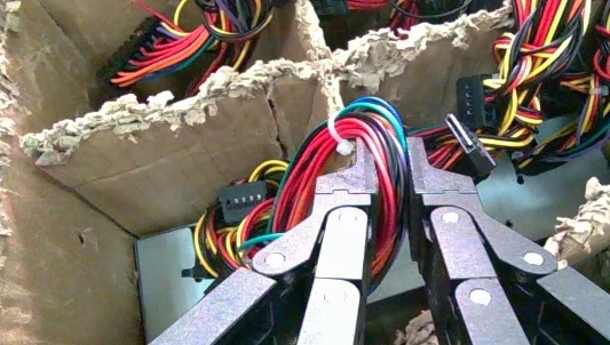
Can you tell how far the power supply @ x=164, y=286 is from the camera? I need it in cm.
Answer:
Its depth is about 25.7 centimetres.
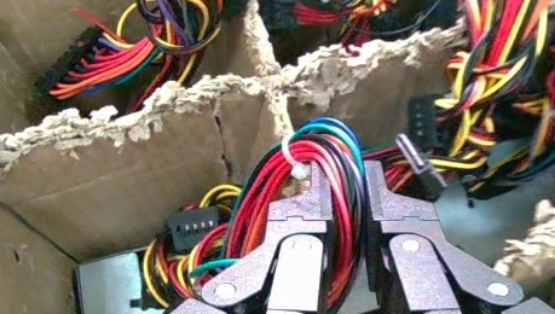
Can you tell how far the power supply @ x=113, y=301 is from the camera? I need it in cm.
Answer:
Its depth is about 25.2 centimetres.
